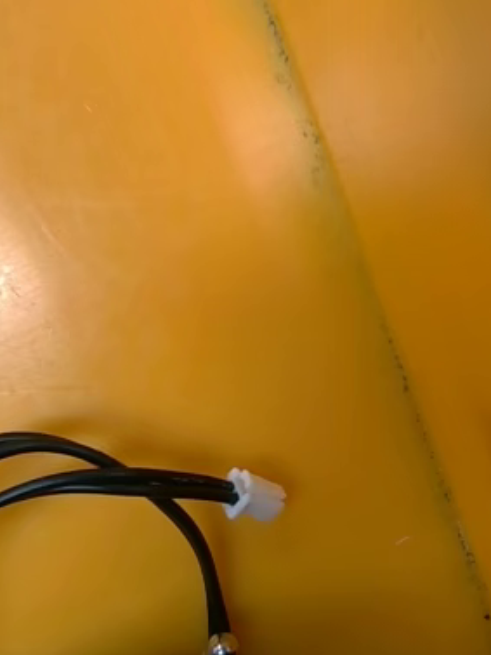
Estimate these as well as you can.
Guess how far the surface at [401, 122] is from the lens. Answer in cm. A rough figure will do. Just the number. 7
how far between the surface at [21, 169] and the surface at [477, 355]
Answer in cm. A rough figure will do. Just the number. 6
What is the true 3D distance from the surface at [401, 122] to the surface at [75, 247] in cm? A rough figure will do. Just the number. 5
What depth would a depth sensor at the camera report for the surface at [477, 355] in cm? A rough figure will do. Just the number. 8
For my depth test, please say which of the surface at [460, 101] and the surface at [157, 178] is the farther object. surface at [157, 178]
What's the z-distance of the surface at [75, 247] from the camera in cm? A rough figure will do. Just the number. 10
